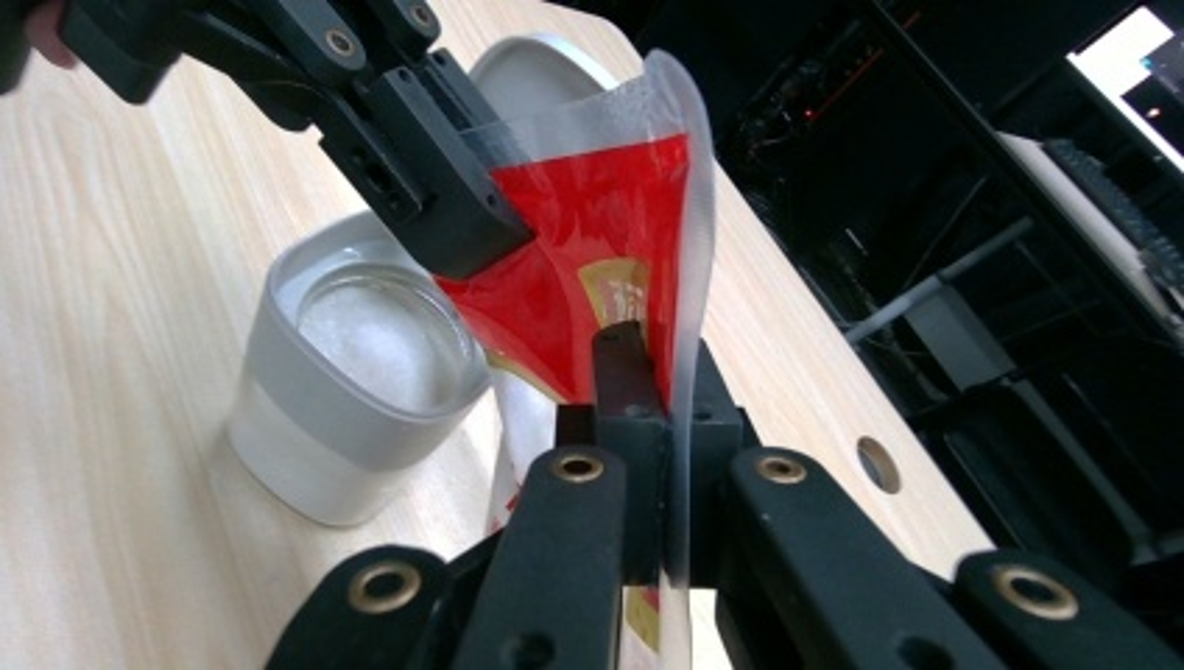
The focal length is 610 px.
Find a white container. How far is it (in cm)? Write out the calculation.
Location: (347, 411)
Endpoints: (261, 298), (429, 450)
Apparent span = √((429 - 261)² + (450 - 298)²) = 227 px
True span ≈ 6.7 cm
Depth = focal length × true span / apparent span = 610 × 6.7 / 227 = 18.0 cm
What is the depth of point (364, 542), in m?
0.249
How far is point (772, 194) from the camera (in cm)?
203.3
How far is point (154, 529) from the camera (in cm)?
21.4
